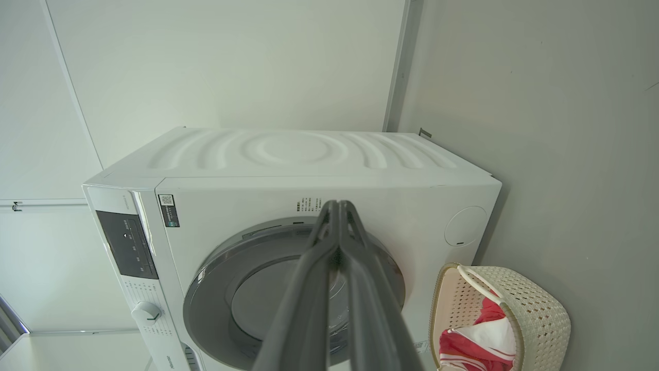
Let me know the depth of pixel (224, 65). Roughly is fine. Don't use digits.

twenty-eight inches

the depth at pixel (67, 71)? Roughly is fine. Don't use digits.

twenty-six inches

Who is nearer to the camera, pixel (612, 120) or pixel (207, 26)?

pixel (612, 120)

How much is the distance from pixel (224, 65) to pixel (207, 26)? Roughly is fine. Don't use digits.

four inches

Looking at this photo, what's the depth of pixel (151, 68)? Roughly is fine. Don't use digits.

twenty-seven inches

What distance is pixel (142, 119) from the camera at? Roughly is fine. Don't use digits.

thirty inches

For this image, determine the depth of pixel (84, 18). Roughly is fine. Don't use digits.

twenty-four inches

Give an estimate of the distance between pixel (67, 71) and pixel (612, 120). Roughly is fine. Don't use digits.

forty-five inches

